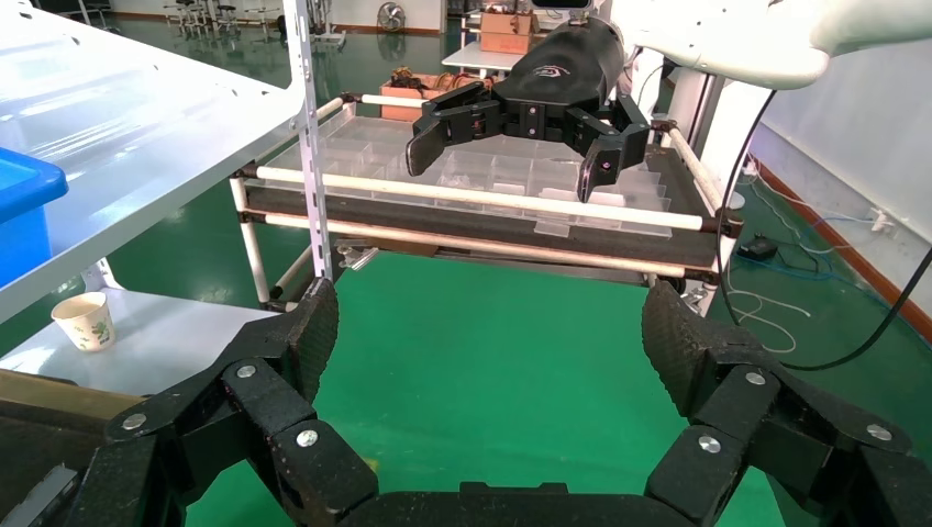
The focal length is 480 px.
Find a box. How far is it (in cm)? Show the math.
Position in the image: (509, 30)
Edges: (481, 33), (533, 34)
Size in pixels = sqrt((533 - 481)^2 + (34 - 33)^2) = 52 px
Actual size: about 45.5 cm
Distance = focal length * actual size / size in pixels = 480 * 45.5 / 52 = 420.0 cm
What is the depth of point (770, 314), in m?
2.081
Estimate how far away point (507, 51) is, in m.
4.262
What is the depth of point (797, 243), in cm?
263.2
